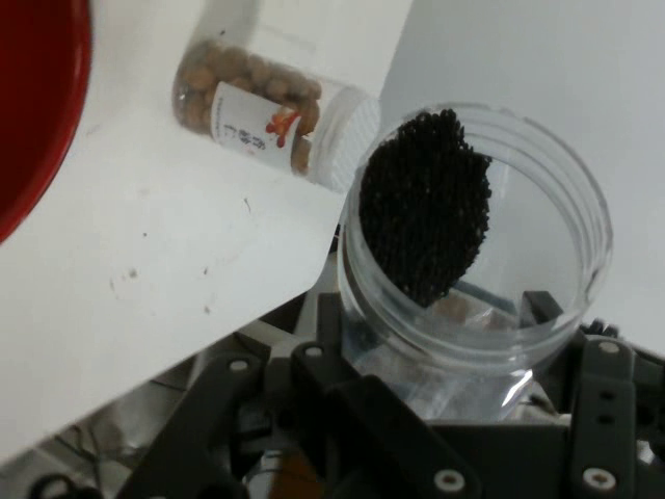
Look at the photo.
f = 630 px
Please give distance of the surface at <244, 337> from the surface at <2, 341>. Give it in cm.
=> 89.4 centimetres
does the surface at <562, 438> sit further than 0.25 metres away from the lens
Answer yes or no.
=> no
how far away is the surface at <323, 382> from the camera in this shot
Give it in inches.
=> 5.0 inches
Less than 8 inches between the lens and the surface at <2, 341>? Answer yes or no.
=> no
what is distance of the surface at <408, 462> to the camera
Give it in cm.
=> 9.6 centimetres
